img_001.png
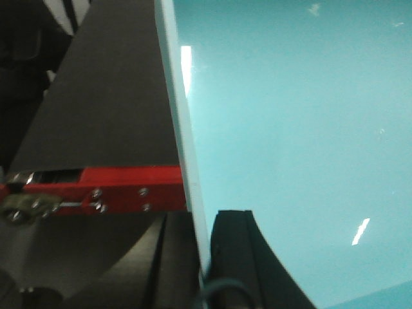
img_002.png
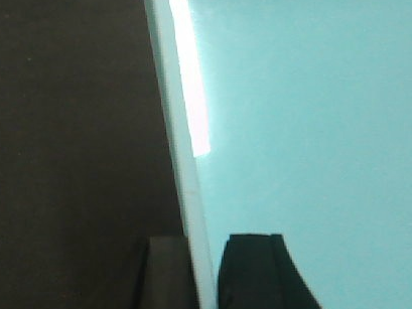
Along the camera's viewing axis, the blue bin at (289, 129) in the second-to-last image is 21.1 cm out.
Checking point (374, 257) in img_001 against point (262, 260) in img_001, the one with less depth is point (262, 260) in img_001.
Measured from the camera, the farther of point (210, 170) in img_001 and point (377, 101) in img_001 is point (377, 101) in img_001.
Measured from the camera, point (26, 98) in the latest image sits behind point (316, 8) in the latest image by 38.2 cm.
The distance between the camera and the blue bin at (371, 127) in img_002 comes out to 22.5 cm.
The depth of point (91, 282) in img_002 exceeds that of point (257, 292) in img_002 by 40.8 cm.
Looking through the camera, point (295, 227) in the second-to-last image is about 19.7 cm away.
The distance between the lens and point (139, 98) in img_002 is 62.5 cm.
